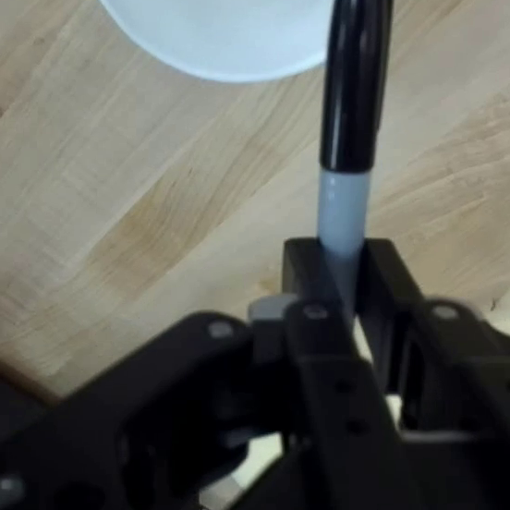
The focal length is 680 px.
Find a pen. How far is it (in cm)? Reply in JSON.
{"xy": [361, 18], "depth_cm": 13.5}
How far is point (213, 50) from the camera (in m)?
0.207
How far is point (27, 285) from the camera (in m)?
0.441
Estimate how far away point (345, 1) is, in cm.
13.6
